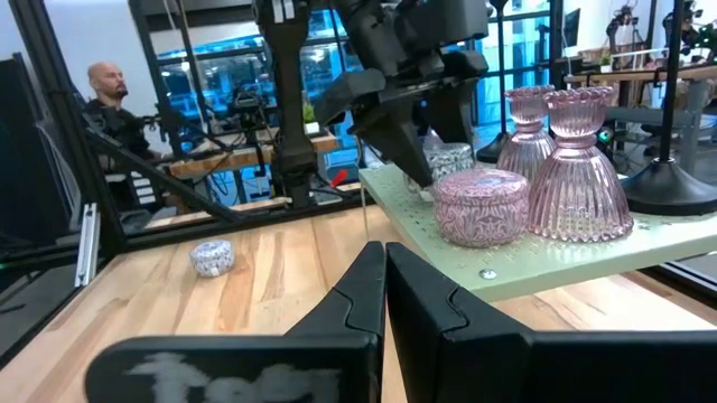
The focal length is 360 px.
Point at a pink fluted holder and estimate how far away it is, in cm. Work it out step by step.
Position in the image: (578, 202)
Edges: (567, 91), (582, 241)
Size in the image = √((582 - 567)² + (241 - 91)²) = 151 px
True size ≈ 9.6 cm
Distance = focal length × true size / size in the image = 360 × 9.6 / 151 = 22.9 cm
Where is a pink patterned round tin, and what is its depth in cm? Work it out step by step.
Position in the image: (478, 195)
Edges: (435, 208), (528, 208)
Size in the image = 528 - 435 = 93 px
True size ≈ 6.0 cm
Distance = focal length × true size / size in the image = 360 × 6.0 / 93 = 23.2 cm
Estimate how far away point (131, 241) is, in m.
0.693
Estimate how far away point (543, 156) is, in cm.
29.9
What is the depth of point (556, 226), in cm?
23.6
